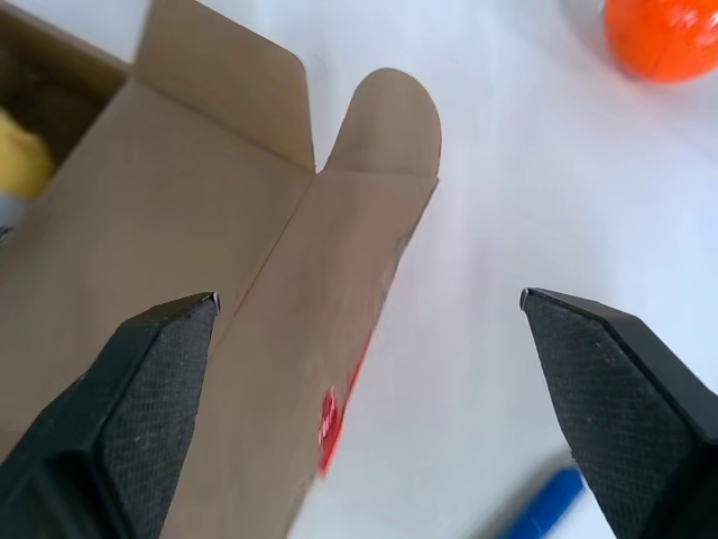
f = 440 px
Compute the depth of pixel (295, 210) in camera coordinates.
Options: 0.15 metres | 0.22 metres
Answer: 0.22 metres
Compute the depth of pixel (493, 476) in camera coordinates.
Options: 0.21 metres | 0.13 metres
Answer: 0.21 metres
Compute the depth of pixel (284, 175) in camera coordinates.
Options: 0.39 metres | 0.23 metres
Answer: 0.23 metres
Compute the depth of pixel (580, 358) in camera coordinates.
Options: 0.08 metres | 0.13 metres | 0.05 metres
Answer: 0.08 metres
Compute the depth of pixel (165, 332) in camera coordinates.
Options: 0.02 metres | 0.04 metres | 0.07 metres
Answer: 0.07 metres
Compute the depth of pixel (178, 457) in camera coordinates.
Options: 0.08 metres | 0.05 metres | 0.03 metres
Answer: 0.08 metres
